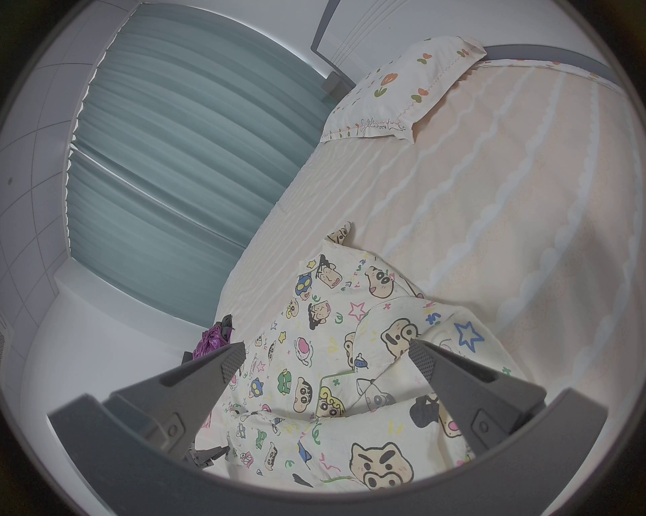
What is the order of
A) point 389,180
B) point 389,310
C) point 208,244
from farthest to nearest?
point 208,244, point 389,180, point 389,310

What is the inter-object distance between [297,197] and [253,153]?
32.64 inches

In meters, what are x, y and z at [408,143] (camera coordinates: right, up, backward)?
(0.168, 0.225, -0.283)

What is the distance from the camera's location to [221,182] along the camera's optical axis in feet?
4.130

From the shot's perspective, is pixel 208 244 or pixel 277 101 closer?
pixel 277 101

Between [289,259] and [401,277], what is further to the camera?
[289,259]

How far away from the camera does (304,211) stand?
1.892 feet

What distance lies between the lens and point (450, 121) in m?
0.214

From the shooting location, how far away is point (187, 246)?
148.6 centimetres

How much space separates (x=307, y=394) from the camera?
0.706ft

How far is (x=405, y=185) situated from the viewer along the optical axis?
0.247 m

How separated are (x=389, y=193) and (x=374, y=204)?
32mm

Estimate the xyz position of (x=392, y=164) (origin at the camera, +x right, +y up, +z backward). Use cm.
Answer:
(13.4, 18.1, -29.6)

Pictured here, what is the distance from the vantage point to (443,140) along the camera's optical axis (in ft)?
0.704

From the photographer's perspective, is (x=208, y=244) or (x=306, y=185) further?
(x=208, y=244)

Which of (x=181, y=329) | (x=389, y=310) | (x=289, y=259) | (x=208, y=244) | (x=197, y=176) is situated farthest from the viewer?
(x=181, y=329)

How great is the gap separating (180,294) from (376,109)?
8.334 ft

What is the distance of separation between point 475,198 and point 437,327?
0.147 meters

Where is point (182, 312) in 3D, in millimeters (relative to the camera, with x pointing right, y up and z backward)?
(-1959, -751, -1959)

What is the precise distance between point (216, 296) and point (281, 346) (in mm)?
2044

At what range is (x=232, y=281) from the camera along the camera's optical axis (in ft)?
3.995

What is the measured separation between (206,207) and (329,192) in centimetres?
139.3

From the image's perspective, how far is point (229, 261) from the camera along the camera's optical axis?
5.545ft
